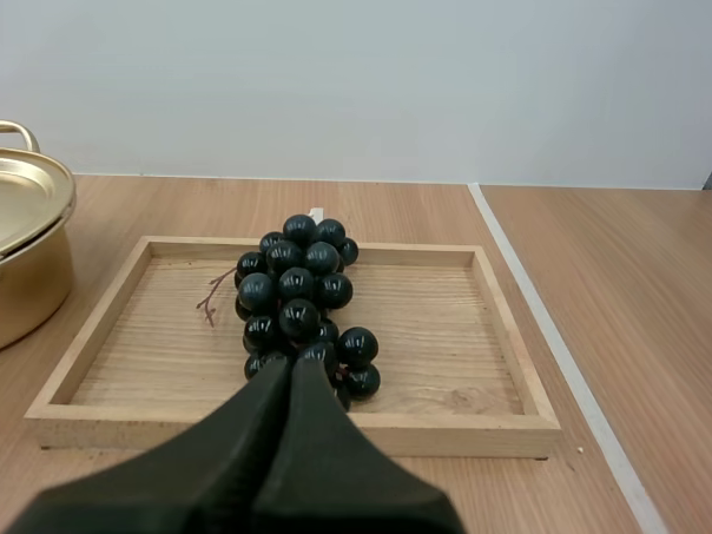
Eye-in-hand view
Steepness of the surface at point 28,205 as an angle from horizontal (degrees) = 8
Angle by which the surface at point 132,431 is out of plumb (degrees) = 7
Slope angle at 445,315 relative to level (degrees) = 1
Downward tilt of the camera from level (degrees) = 37
